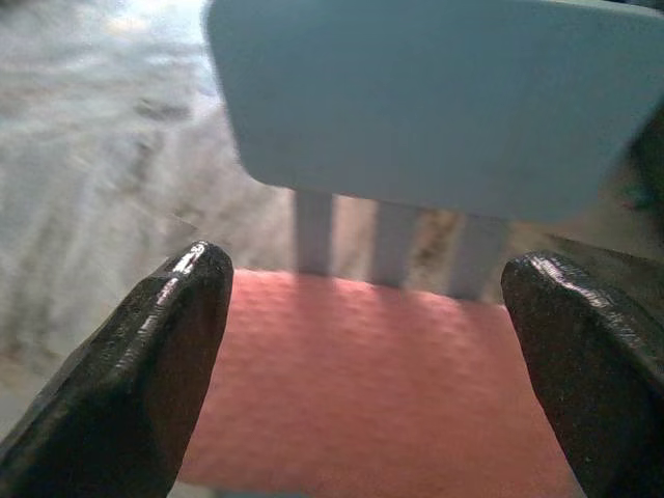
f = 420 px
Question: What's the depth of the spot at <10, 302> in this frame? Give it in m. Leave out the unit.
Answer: 0.892

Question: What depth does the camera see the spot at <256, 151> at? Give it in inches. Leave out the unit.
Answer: 16.7

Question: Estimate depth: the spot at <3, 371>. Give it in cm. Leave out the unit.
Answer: 81.8

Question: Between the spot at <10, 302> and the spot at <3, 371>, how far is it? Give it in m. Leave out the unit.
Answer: 0.153

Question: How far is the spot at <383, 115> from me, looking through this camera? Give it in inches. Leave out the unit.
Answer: 14.7

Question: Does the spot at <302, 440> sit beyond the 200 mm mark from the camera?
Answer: Yep.

